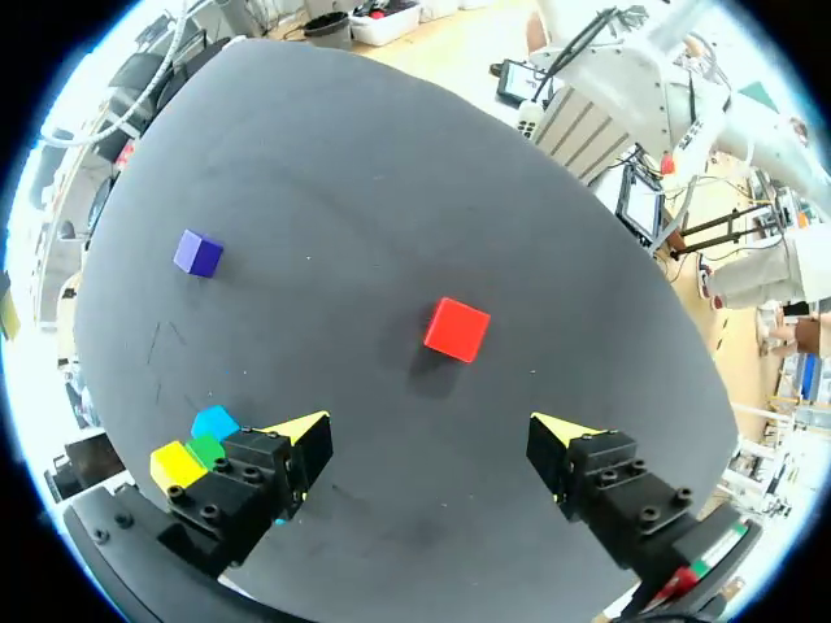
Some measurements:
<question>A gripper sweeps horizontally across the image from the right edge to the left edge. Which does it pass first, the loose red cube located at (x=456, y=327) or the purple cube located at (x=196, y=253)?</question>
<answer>The loose red cube.</answer>
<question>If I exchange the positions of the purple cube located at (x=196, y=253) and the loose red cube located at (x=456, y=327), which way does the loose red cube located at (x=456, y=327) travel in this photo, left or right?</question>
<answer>Left.</answer>
